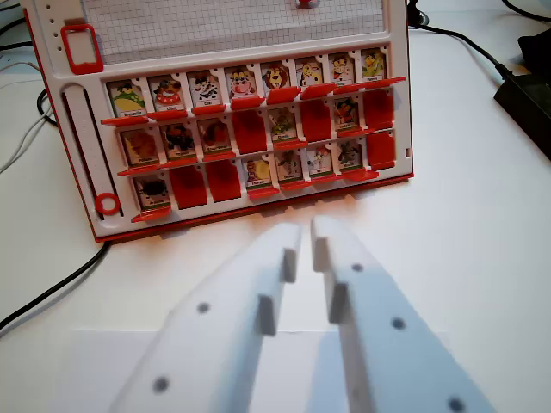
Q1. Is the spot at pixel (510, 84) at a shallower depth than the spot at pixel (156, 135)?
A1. no

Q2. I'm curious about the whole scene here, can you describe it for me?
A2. A red and white board lies on a white tabletop, with a gridded panel at its top and three rows of slots below, some holding little illustrated tiles and others showing plain red. Two light-coloured gripper fingers come up from the bottom of the view, above what looks like a white sheet. Black cables and a black box-like object sit around the edges.

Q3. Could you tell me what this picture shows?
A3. A gripper's two pale fingers reach over a white surface towards a red and white board with rows of small picture tiles.

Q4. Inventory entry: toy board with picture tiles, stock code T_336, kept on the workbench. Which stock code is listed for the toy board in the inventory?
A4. T_336

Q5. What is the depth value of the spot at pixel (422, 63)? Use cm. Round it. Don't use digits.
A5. forty-two centimetres

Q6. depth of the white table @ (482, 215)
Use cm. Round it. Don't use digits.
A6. twenty-nine centimetres

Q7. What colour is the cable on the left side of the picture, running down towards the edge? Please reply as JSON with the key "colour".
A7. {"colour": "black"}

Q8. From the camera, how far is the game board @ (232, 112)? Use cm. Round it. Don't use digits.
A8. twenty-six centimetres

